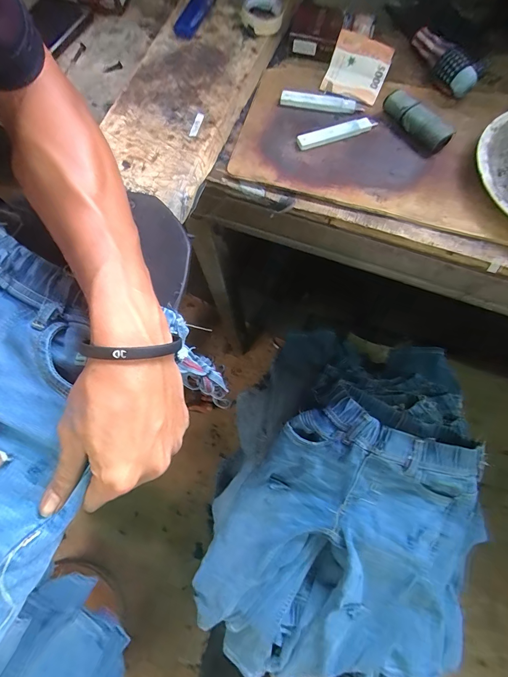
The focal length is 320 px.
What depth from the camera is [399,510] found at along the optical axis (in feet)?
1.632

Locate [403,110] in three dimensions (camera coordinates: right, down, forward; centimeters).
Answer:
(16.2, -24.7, 34.8)

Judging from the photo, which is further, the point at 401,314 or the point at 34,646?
the point at 401,314

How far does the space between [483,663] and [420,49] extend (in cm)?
137.0

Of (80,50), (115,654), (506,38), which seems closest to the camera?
(80,50)

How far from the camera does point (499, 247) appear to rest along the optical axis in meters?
0.324

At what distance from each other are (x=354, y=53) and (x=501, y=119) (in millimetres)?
177

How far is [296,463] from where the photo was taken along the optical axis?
51.3 cm

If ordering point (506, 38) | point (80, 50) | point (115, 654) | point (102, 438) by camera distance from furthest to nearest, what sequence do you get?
point (115, 654) > point (506, 38) > point (80, 50) > point (102, 438)

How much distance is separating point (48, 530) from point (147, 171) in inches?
12.62

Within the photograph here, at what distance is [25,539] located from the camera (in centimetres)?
21.8

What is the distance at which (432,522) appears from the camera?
19.40 inches

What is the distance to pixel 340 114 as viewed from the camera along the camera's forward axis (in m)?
0.362

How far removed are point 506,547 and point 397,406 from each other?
81.2 centimetres

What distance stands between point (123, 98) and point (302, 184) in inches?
8.69

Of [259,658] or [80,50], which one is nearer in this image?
[80,50]

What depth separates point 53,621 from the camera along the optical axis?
0.611m

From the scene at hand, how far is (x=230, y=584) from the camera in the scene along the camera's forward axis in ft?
1.802

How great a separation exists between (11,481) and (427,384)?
62.8cm

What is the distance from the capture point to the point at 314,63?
1.273 ft

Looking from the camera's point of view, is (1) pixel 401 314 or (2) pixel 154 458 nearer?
(2) pixel 154 458

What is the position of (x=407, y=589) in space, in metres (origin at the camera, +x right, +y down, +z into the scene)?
(0.239, 0.392, 0.502)

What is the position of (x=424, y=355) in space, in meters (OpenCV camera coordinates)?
(0.387, 0.039, 0.732)
